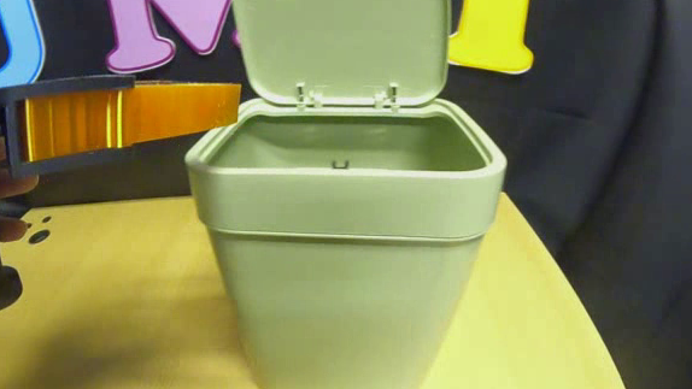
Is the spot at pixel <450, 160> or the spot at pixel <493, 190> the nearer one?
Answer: spot at pixel <493, 190>
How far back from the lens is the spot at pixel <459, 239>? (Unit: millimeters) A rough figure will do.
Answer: 226
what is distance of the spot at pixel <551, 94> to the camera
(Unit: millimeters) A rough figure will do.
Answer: 587
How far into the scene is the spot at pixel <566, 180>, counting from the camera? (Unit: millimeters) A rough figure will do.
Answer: 699
